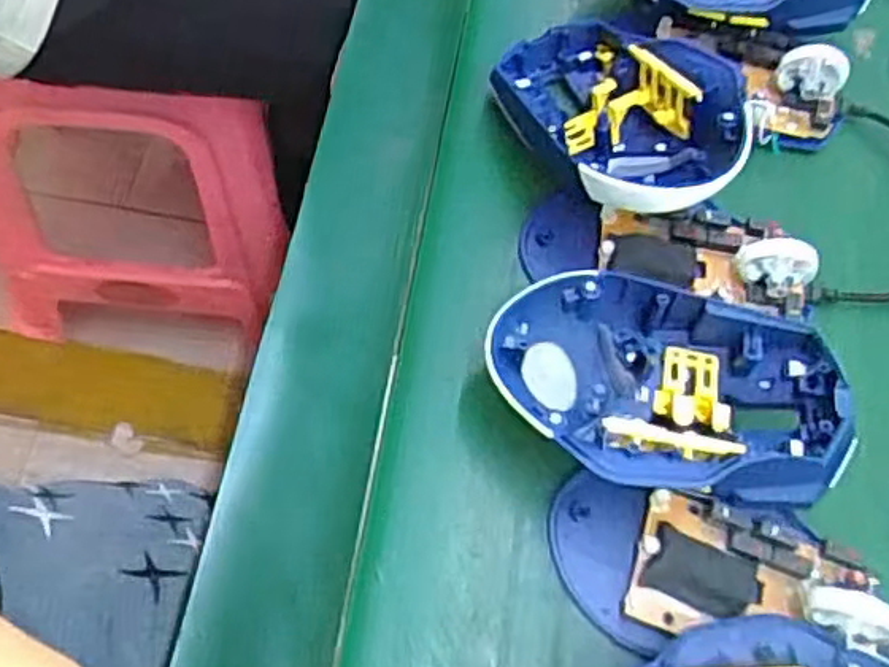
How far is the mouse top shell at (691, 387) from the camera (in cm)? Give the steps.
Opposite edges: (483, 343), (855, 445)
Physical size: about 13.4 cm
Apparent size = sqrt((855 - 483)^2 + (445 - 343)^2) = 386 px
Focal length: about 930 px
Distance = focal length * physical size / apparent size = 930 * 13.4 / 386 = 32.3 cm
